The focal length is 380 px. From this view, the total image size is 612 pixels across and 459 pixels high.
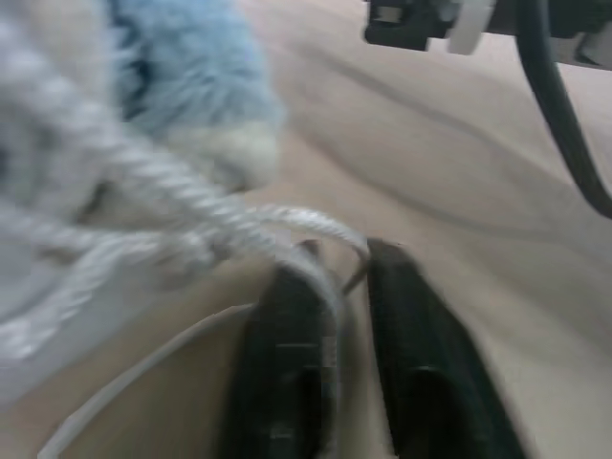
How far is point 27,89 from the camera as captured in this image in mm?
64

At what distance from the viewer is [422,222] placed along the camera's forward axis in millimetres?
129

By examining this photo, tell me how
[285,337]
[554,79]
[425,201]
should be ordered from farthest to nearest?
[425,201]
[554,79]
[285,337]

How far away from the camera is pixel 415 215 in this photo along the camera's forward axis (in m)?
0.13

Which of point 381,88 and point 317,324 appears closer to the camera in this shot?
point 317,324

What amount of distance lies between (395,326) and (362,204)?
0.07 metres

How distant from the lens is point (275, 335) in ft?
0.20

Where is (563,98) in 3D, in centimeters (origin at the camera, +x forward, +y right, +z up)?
(10.1, 6.9, 3.6)

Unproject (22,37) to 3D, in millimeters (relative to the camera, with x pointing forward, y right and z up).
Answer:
(63, -48, 33)

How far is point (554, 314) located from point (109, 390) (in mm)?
113

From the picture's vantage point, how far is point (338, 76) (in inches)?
7.13

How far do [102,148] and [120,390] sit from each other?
0.05m

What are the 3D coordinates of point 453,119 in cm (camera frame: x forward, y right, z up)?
(16.3, 6.3, 4.8)

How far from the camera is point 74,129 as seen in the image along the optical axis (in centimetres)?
6.7

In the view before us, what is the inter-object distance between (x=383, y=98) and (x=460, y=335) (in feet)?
0.43

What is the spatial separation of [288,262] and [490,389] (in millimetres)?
40

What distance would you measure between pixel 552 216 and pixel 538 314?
0.04 meters

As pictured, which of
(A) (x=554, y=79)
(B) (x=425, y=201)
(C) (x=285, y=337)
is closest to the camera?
(C) (x=285, y=337)

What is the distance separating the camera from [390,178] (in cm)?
14.2

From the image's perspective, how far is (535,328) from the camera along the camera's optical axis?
0.332 ft

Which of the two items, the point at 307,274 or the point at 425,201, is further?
the point at 425,201

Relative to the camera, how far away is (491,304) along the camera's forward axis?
0.11m

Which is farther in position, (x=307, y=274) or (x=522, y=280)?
(x=522, y=280)
